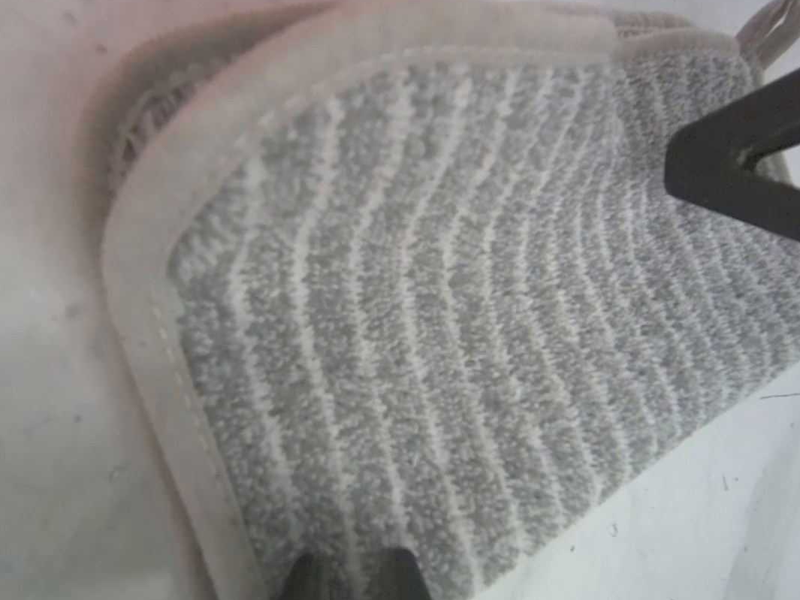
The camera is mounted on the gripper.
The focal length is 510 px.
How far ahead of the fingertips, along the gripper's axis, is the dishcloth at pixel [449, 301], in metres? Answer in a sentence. The fingertips would draw level with the dishcloth at pixel [449, 301] after a forward move of 0.028 metres.
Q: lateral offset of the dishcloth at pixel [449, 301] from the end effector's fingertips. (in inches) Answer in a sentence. Centering the tool tip on the dishcloth at pixel [449, 301] calls for a sideways translation of 1.0 inches right.
